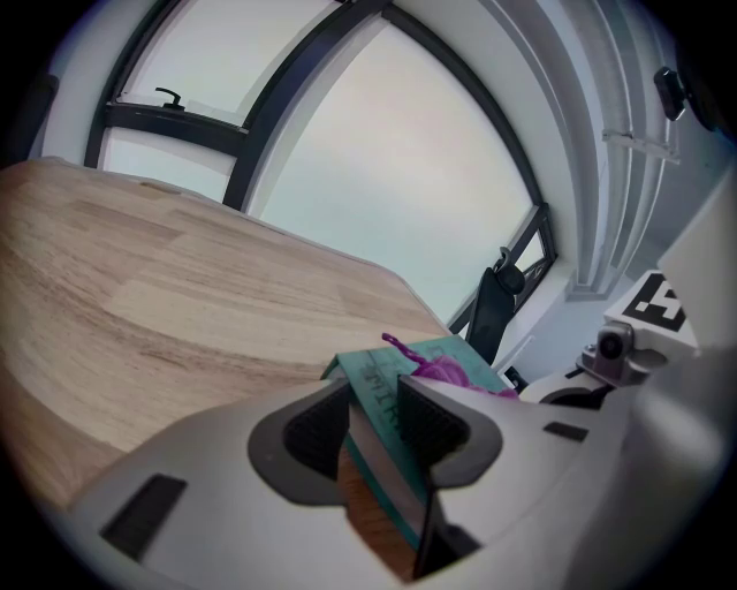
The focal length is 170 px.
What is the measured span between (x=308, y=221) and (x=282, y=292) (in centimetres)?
63.2

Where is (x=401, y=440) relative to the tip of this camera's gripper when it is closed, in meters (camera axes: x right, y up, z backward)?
(0.014, -0.045, 0.016)

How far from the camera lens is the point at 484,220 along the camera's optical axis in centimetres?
93.3

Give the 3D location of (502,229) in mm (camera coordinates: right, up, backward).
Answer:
(945, 447, -1010)

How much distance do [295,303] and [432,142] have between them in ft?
3.001

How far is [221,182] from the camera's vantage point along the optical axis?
468mm

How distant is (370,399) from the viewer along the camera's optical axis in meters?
0.107

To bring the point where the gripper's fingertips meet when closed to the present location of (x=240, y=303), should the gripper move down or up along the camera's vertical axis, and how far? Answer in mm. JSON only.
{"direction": "up", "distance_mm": 44}

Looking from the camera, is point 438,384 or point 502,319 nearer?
point 438,384

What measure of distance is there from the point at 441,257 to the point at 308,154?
34.78 inches

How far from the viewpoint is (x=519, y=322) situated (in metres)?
1.513

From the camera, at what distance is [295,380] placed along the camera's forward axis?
11.4 cm

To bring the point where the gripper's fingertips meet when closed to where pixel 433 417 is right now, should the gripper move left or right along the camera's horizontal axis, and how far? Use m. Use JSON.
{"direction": "right", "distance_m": 0.024}

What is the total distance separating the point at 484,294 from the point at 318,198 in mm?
795

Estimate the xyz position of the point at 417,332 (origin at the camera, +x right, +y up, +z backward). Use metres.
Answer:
(0.083, -0.067, -0.286)

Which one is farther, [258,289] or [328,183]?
[328,183]

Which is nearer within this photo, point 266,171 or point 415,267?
point 266,171

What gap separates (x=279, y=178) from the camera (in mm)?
576

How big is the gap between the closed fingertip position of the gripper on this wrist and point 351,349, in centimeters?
6.8

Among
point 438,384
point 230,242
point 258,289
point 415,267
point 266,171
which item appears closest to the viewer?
point 438,384

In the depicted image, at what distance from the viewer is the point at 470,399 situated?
6.8 centimetres

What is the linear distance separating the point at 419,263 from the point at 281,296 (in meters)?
0.921

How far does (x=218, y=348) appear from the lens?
0.097 meters

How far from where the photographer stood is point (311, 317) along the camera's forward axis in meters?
0.180

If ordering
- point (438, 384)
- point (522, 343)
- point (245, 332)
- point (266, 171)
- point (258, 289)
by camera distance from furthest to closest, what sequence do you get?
1. point (522, 343)
2. point (266, 171)
3. point (258, 289)
4. point (245, 332)
5. point (438, 384)

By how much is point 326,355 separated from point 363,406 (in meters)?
0.061

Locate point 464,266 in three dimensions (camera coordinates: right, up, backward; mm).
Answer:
(662, 182, -1104)
